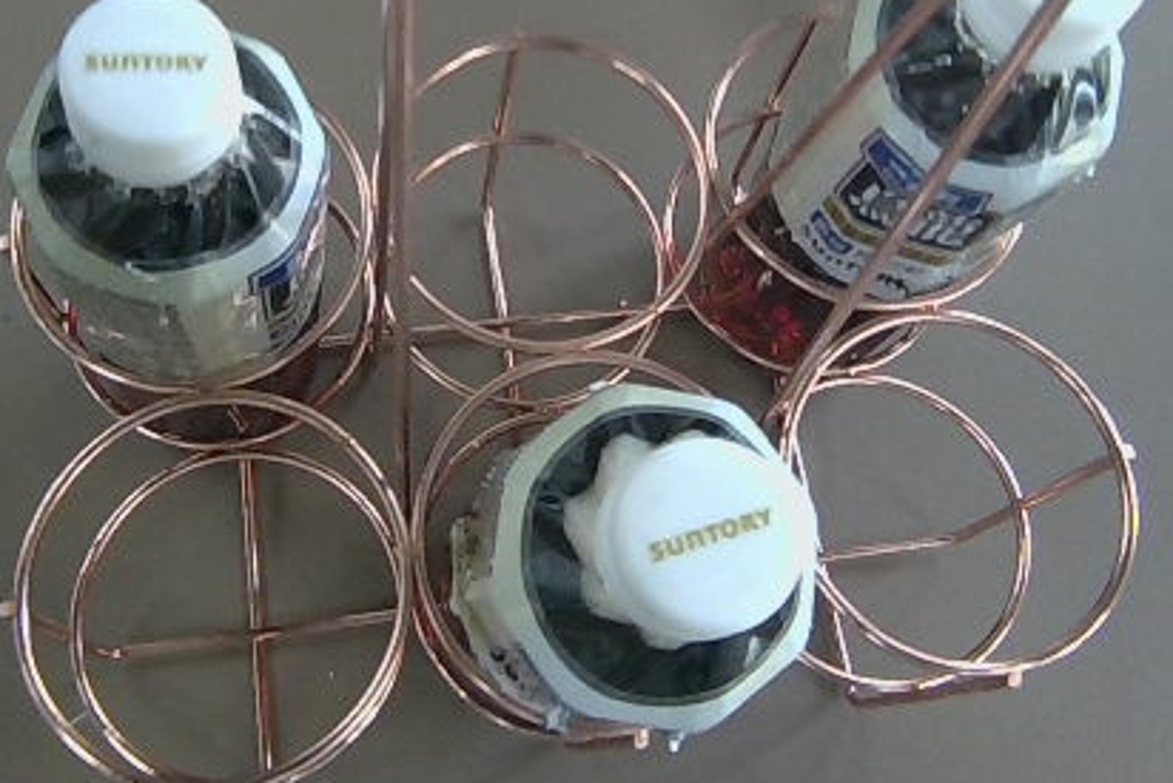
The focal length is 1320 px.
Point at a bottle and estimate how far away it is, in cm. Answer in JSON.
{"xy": [169, 160], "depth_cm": 22.9}
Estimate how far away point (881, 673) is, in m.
0.409
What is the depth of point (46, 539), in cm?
40.2
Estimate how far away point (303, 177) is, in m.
0.263
